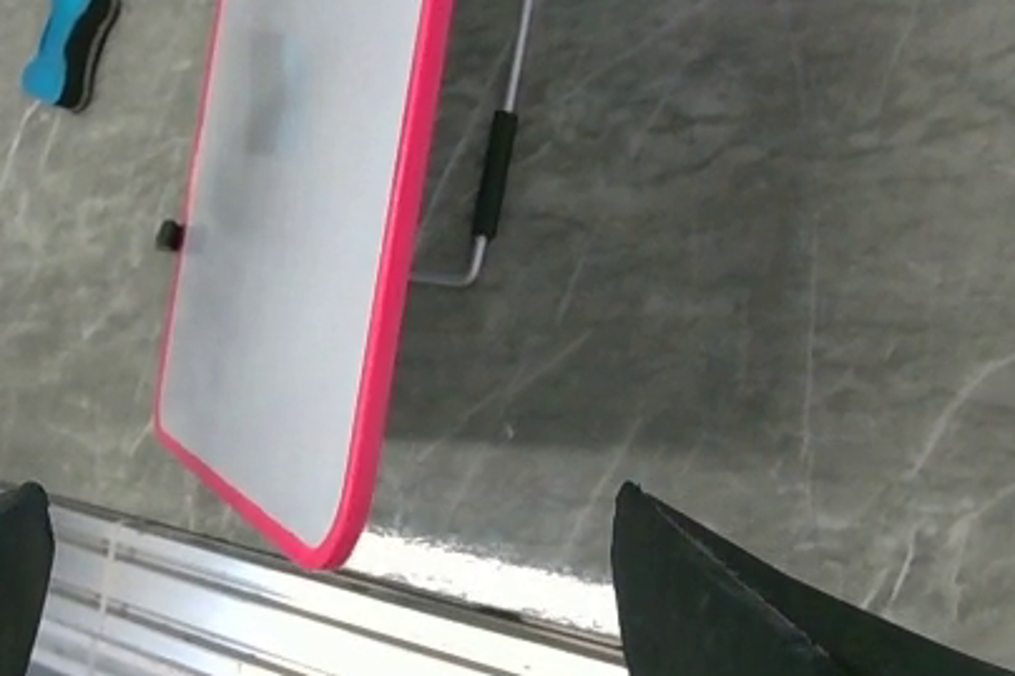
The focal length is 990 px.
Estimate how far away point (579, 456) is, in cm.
39.3
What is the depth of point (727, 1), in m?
0.372
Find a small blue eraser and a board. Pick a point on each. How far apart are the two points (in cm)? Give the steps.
Small blue eraser: pixel (69, 41), depth: about 54.1 cm
Board: pixel (320, 141), depth: about 28.7 cm
Offset in the image plane: about 19.1 cm
Depth offset = 54.1 - 28.7 = 25.4 cm
Straight-line distance = sqrt(offset in the image plane^2 + depth offset^2) = sqrt(19.1^2 + 25.4^2) = 31.8 cm
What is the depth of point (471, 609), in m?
0.414
